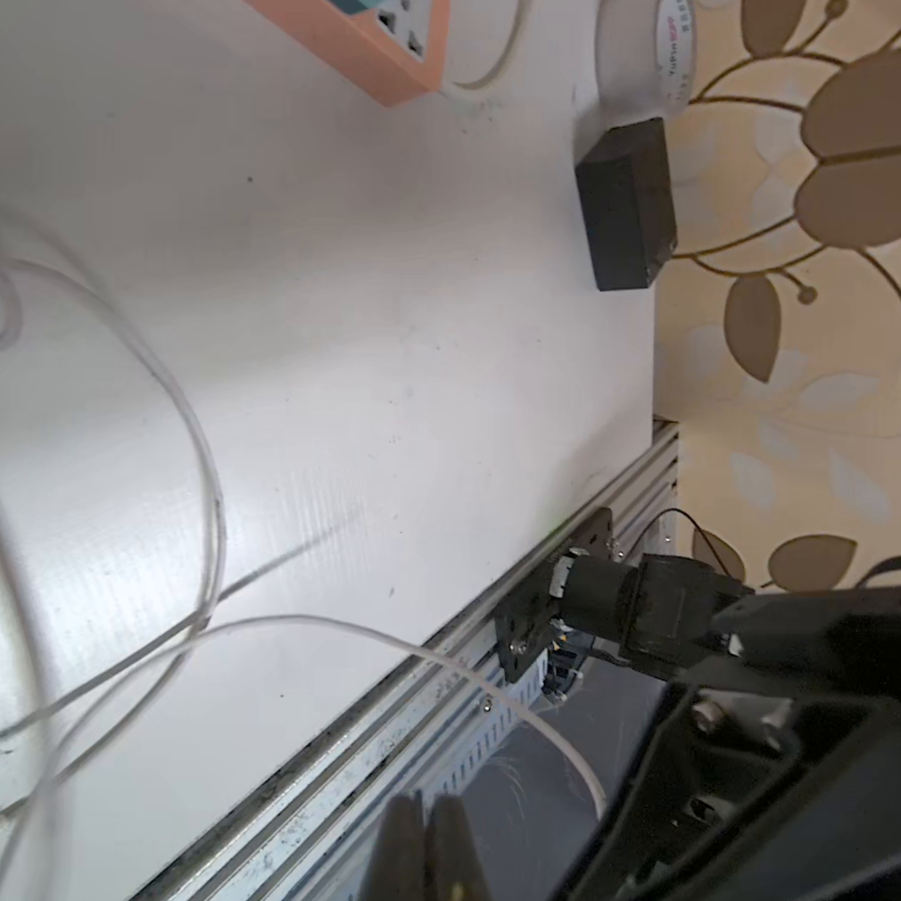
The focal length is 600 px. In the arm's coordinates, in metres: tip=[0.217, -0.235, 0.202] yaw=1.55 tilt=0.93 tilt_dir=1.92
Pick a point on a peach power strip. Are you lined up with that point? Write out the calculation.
Peach power strip: at (384, 45)
Going straight down, the gripper lands at: (8, 581)
Gap right in the picture ≈ 0.151 m
Gap up in the picture ≈ 0.200 m
Picture right, in the arm's axes = (cos(yaw), sin(yaw)) = (cos(1.55), sin(1.55)) = (0.021, 1.000)
Picture up, in the arm's axes = (-sin(yaw), cos(yaw)) = (-1.000, 0.021)
Move = gap right * picture right + gap up * picture up = 0.151 * (0.021, 1.000) + 0.200 * (-1.000, 0.021) = (-0.197, 0.155) m
Target = tip + move = (0.217, -0.235) + (-0.197, 0.155) = (0.020, -0.080) m
Length of the move = sqrt((-0.197)^2 + 0.155^2) = 0.251 m
Lined up (within 0.02 m)? 0.251 >= 0.02, so no
